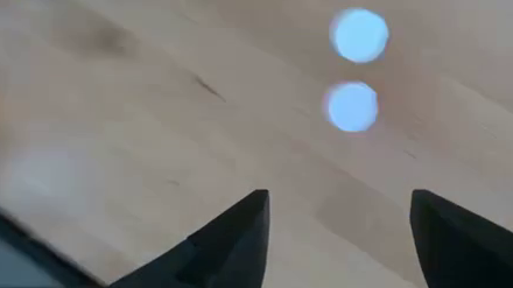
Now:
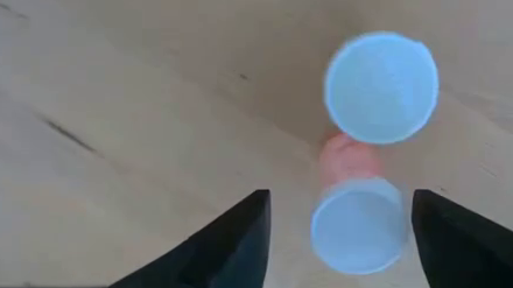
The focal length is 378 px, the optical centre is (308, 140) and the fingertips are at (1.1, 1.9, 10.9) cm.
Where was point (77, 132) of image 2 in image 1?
[213, 86]
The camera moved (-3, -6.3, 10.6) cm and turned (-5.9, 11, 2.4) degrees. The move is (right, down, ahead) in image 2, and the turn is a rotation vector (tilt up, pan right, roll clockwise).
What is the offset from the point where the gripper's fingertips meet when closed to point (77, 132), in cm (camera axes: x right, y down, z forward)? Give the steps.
In image 1: (213, 86)
Lens distortion: small
With the camera's turn undone = (213, 86) rotated by (5.9, -11, -2.4) degrees = (125, 46)
Disparity in y = 46 - 132 = -86 px
Pixels from centre = 46 - 140 = -94 px
Depth = (focal length * move down - pixels from centre * move ahead) / disparity = (378 * (-6.3) - (-94) * 10.6) / (-86) = (-2381.4 - (-996.4)) / (-86) = -1385 / (-86) = 16.1 cm
Right of the camera = (x - centre x) * depth / focal length = (77 - 308) * 16.1 / 378 = -9.8 cm
Down from the camera = (y - centre y) * depth / focal length = (132 - 140) * 16.1 / 378 = -0.3 cm
From the fingertips = (right, down, depth) - fingertips = (-9.8, -0.3, 16.1) - (1.1, 1.9, 10.9) = (-10.9, -2.2, 5.2) cm
If I closed now, would that point be between the fingertips? no
